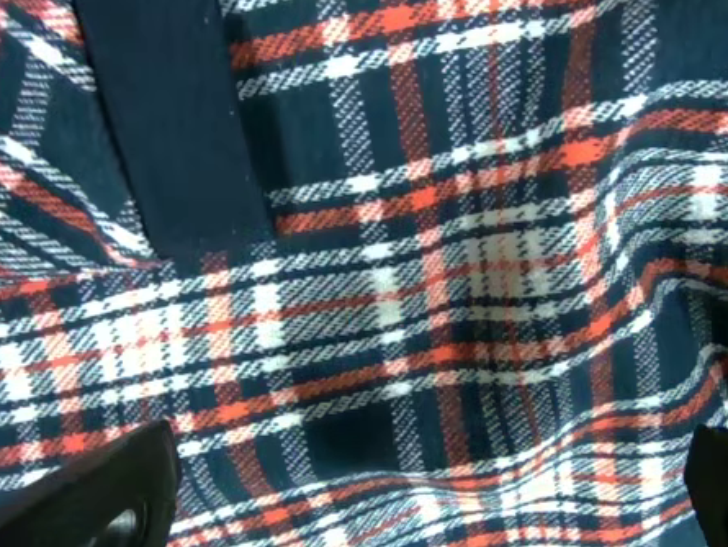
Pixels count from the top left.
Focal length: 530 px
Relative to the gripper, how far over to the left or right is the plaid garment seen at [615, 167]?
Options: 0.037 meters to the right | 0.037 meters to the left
0.037 meters to the right
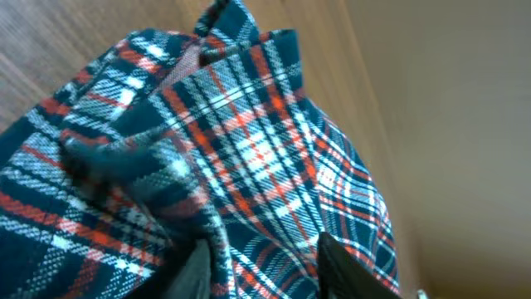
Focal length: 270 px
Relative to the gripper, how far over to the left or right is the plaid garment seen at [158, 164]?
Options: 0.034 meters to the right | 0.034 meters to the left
0.034 meters to the left
